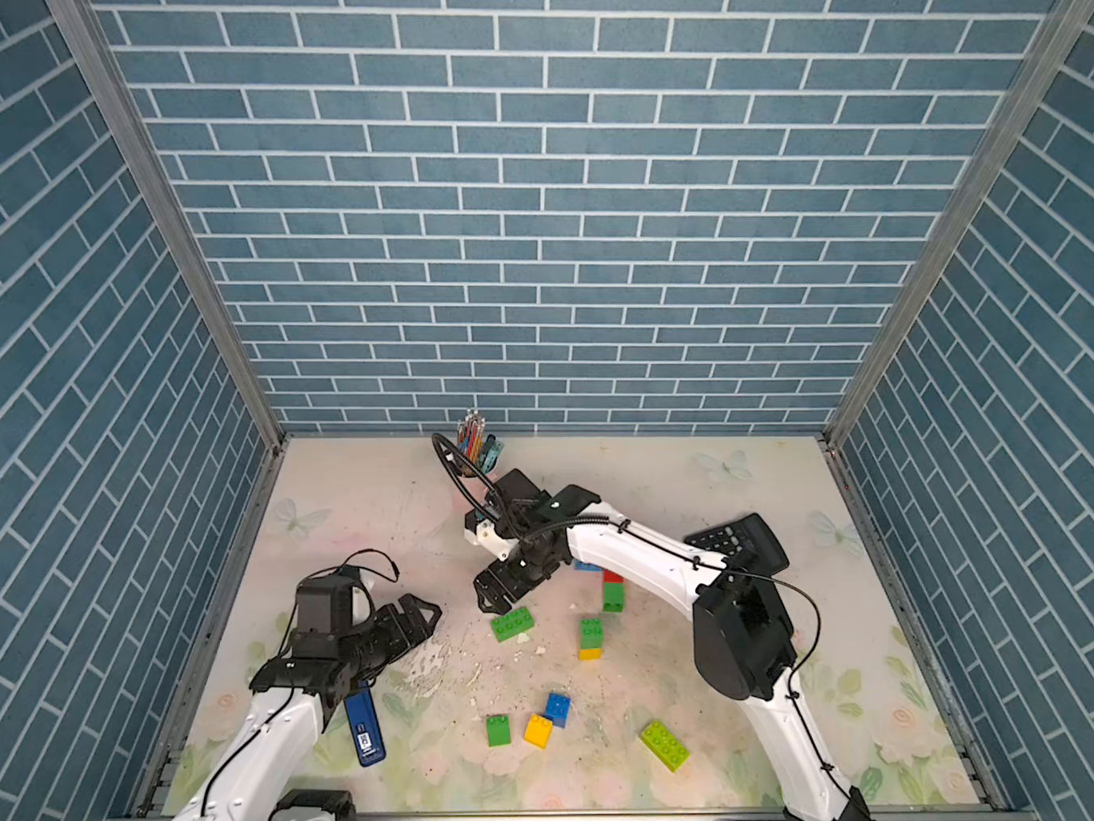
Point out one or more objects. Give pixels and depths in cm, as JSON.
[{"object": "long lime lego brick", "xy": [660, 738], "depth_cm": 83.6}, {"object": "small blue lego", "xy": [558, 706], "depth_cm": 83.9}, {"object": "small green lego", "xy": [498, 726], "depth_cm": 83.8}, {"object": "yellow lego", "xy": [538, 730], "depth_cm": 83.7}]
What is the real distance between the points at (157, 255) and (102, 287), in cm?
14.8
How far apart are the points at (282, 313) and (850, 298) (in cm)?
99.9
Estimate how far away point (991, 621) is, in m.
0.850
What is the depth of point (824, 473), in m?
1.180
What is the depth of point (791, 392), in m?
1.200
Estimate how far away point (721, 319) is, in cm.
106.1
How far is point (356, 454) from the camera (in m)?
1.208
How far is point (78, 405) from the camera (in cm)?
72.9
